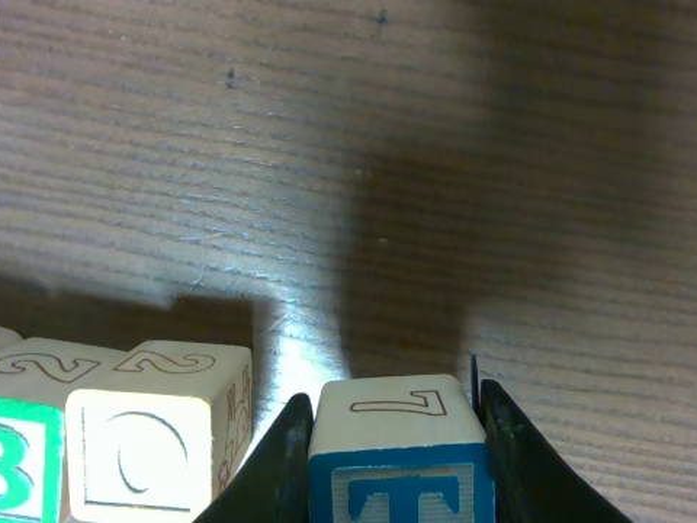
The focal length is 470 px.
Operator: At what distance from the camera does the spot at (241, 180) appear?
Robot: 11.8 cm
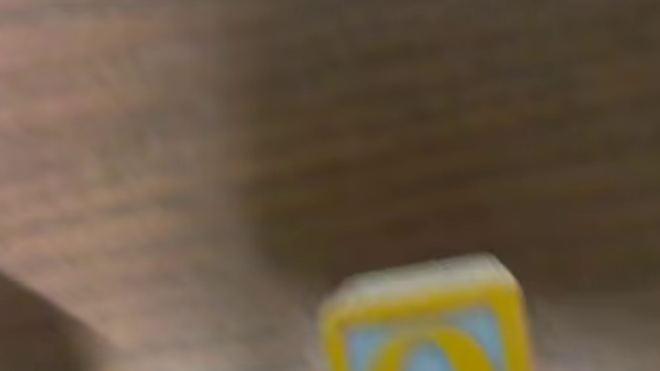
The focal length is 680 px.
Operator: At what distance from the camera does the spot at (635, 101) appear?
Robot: 12.3 cm
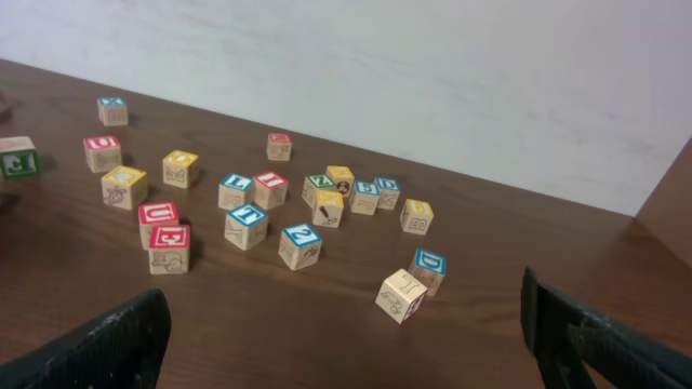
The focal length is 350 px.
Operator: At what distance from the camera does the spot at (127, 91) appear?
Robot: 59.9 cm
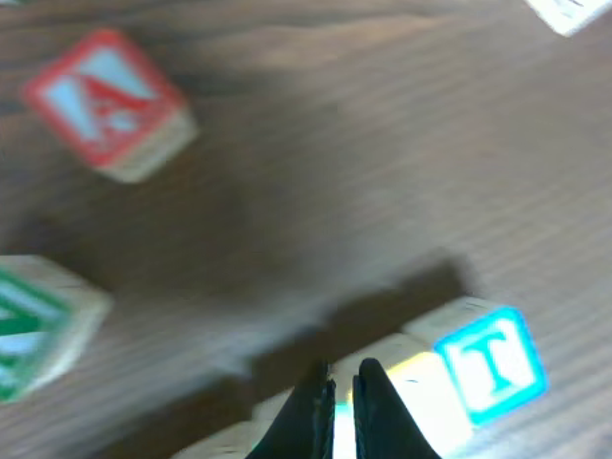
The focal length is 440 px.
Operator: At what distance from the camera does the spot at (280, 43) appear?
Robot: 16.1 cm
